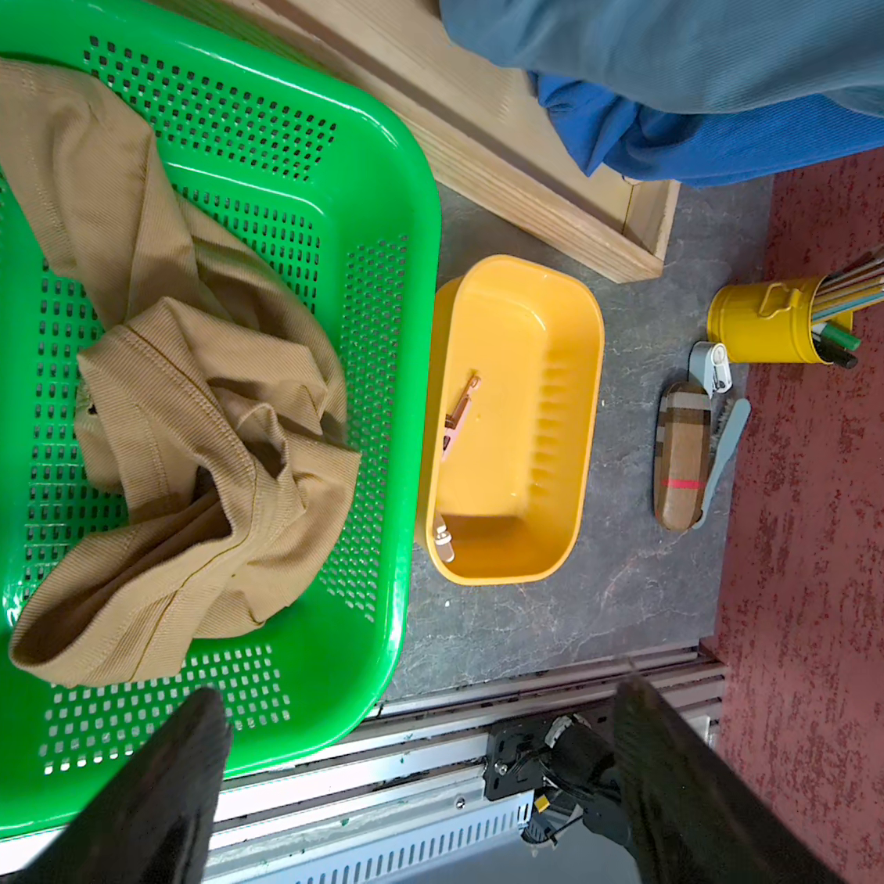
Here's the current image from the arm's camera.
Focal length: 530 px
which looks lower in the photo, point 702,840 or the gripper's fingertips Point 702,840
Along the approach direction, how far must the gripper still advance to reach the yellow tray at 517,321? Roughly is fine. Approx. 42 cm
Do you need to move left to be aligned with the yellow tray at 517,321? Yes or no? No
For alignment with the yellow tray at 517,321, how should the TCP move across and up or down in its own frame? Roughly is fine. Right: 9 cm, down: 7 cm
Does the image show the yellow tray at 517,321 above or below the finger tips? Above
